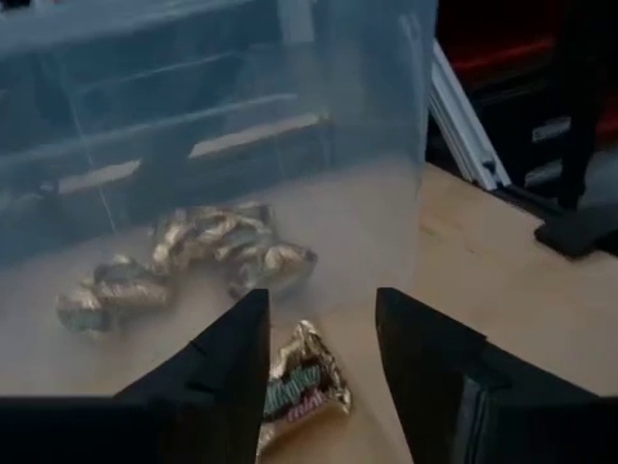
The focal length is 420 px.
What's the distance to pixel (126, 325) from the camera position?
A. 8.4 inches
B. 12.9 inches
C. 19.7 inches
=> A
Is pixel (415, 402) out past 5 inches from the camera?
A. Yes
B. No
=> B
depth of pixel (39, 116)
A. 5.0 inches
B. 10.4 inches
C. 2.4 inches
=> A
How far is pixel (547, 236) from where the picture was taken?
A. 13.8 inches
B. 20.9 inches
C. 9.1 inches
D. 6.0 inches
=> C
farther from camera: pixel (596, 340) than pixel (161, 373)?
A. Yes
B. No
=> A
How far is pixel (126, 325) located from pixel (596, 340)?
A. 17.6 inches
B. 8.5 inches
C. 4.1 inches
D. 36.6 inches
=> B
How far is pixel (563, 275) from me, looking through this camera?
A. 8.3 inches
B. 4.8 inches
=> A
